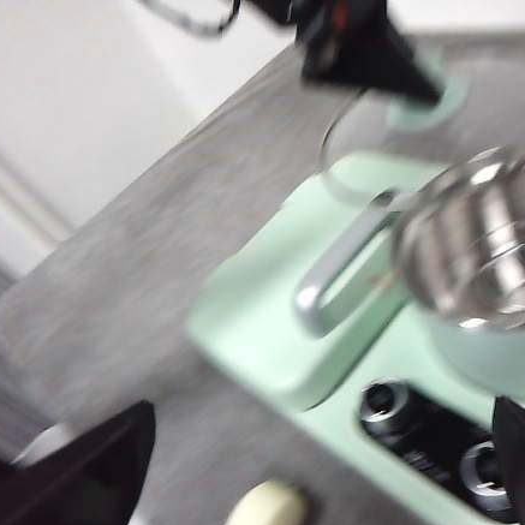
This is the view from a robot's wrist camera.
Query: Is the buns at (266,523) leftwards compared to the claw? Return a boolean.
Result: True
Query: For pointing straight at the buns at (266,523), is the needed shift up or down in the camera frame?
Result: Down.
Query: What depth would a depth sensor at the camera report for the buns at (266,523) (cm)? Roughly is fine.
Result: 38 centimetres.
